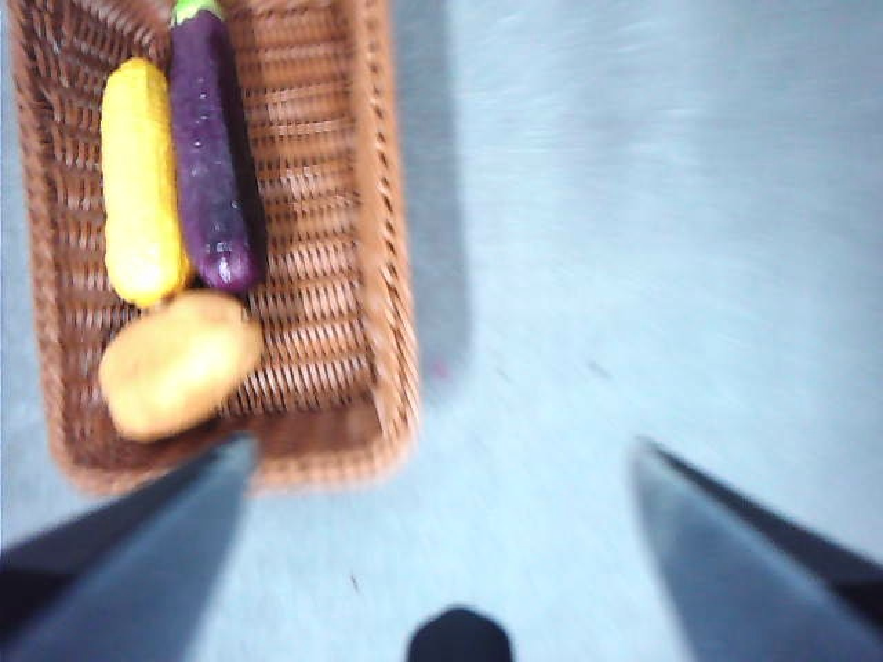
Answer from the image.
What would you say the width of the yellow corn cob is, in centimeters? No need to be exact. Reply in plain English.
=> 4 cm, roughly.
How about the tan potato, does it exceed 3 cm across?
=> Yes
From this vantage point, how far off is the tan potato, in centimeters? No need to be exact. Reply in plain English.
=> Around 30 cm.
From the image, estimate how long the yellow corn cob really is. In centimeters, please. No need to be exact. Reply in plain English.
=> Approximately 13 cm.
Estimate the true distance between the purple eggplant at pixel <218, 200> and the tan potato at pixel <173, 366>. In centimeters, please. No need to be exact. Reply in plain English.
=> That's roughly 9 cm.
